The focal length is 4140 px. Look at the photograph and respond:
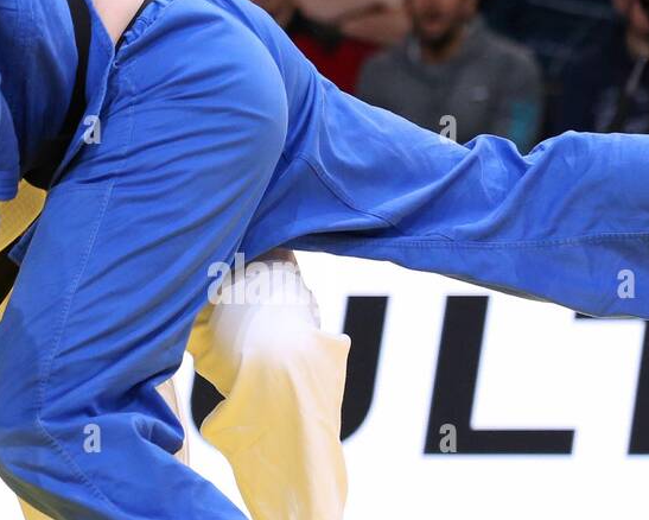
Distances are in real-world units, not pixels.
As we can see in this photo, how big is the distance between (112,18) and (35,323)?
76 cm

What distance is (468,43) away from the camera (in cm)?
1384

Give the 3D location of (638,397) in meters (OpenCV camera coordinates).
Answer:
(0.82, 0.36, 10.81)

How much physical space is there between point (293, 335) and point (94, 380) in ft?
2.57

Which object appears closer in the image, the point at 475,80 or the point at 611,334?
the point at 611,334

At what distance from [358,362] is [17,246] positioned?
429 cm

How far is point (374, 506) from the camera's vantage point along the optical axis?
1095cm

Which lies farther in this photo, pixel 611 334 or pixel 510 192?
pixel 611 334

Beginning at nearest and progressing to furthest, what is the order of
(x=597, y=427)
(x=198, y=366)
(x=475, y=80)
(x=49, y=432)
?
(x=49, y=432), (x=198, y=366), (x=597, y=427), (x=475, y=80)

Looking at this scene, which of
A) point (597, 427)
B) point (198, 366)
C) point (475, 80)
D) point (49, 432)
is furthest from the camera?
point (475, 80)

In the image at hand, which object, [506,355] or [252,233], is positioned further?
[506,355]

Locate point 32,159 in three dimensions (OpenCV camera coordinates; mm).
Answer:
(-460, -158, 6538)

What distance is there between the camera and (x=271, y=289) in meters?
7.00

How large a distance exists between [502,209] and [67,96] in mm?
823

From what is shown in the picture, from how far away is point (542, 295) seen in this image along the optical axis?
22.7 ft

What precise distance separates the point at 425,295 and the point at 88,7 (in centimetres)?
469

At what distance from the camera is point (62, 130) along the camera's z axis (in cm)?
654

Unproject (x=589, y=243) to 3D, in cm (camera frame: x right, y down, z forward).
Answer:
(44, -3, 683)

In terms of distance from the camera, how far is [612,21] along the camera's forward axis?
1381 cm

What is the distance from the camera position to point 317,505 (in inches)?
275

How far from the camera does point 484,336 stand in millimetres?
11044

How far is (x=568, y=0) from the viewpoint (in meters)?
14.6

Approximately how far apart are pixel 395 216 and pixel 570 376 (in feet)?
13.3
